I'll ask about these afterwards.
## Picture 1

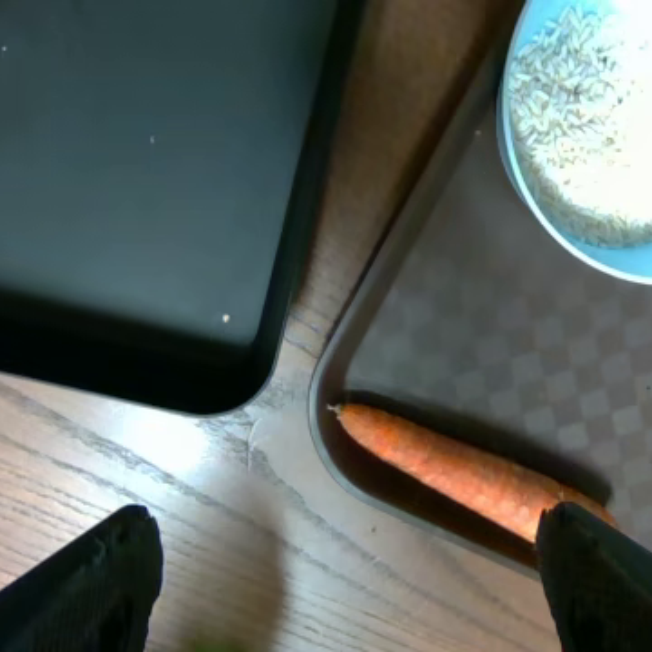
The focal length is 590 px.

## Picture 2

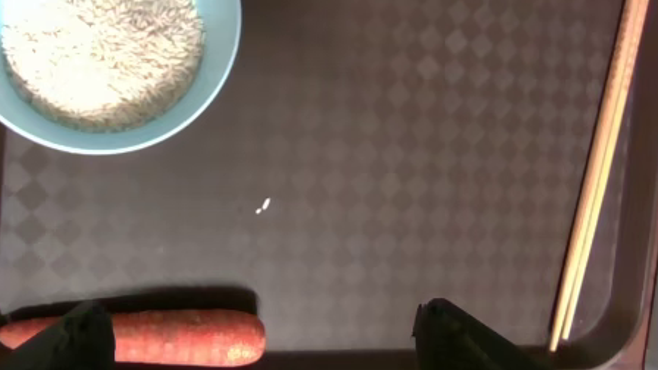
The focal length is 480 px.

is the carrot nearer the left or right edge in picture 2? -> Left.
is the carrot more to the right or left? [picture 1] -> Right.
